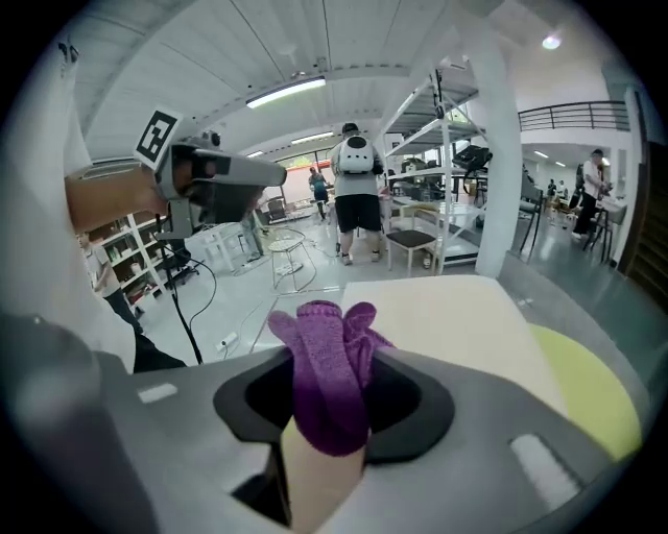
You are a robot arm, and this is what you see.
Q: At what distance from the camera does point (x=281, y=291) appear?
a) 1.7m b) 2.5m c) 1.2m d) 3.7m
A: a
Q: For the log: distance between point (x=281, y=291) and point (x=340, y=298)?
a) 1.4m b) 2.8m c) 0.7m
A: c
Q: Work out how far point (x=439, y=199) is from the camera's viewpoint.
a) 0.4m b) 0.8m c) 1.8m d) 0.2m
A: c
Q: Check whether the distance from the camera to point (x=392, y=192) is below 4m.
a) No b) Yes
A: b
